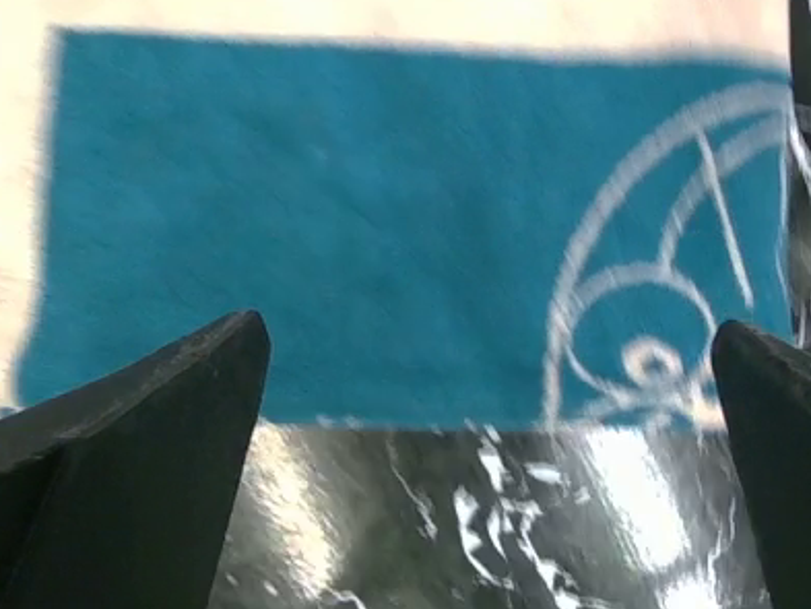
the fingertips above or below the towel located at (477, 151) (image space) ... Below.
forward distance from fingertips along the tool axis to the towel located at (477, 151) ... 13.3 cm.
